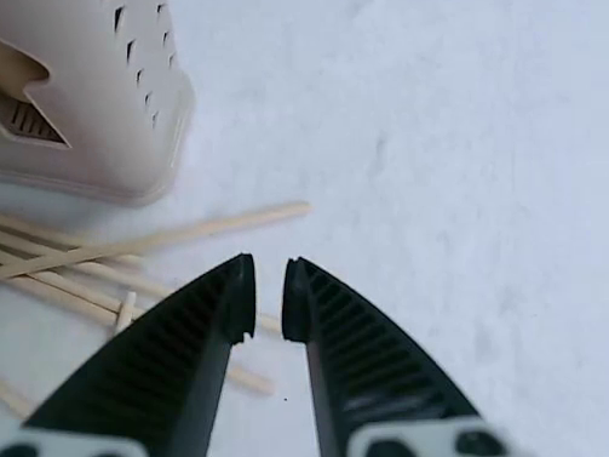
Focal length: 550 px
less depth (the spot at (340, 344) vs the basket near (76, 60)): spot at (340, 344)
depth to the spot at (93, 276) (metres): 0.242
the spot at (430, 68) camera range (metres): 0.287
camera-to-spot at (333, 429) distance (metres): 0.085
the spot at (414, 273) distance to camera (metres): 0.257
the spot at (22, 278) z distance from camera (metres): 0.237
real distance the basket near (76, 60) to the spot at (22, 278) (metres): 0.135
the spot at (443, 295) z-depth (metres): 0.256
